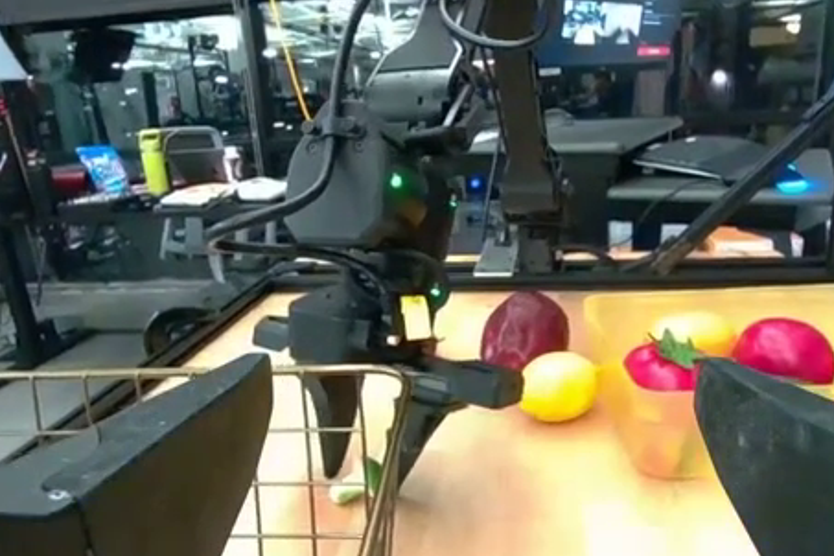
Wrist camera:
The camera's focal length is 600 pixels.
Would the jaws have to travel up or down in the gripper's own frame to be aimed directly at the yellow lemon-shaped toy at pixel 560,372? Down.
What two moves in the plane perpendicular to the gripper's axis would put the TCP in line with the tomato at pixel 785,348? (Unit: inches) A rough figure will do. Right: 9in, then down: 5in.
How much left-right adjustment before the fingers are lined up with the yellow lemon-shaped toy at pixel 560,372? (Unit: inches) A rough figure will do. Right: 3in.
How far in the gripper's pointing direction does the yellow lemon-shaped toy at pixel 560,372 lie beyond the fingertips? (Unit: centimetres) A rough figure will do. 30cm.
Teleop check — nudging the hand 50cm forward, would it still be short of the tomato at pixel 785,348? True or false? False.
